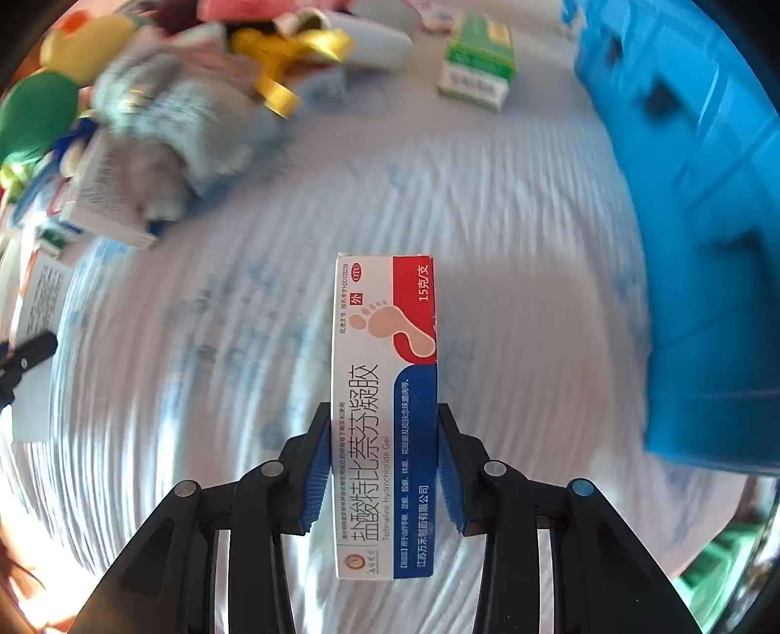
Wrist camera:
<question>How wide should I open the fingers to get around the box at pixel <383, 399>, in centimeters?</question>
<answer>3.7cm.</answer>
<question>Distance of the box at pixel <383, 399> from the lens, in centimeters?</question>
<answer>10.5cm.</answer>
